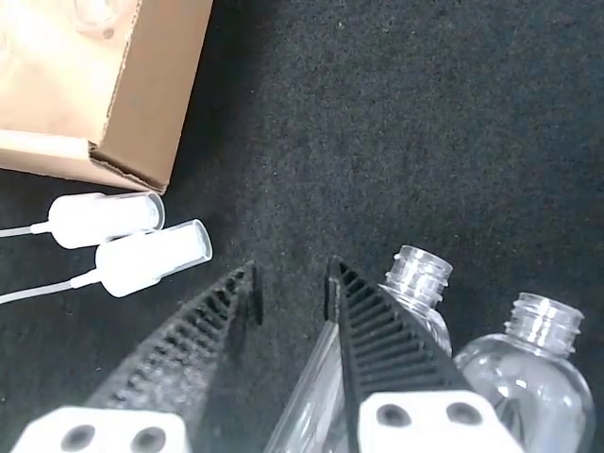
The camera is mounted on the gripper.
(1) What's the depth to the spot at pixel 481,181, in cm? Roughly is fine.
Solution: 18 centimeters
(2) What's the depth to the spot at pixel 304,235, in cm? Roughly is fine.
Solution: 19 centimeters
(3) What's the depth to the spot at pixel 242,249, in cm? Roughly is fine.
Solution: 20 centimeters
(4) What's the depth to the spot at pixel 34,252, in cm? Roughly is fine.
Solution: 22 centimeters
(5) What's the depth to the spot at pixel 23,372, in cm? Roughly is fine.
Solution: 21 centimeters
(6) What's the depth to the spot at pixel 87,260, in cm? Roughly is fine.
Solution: 21 centimeters
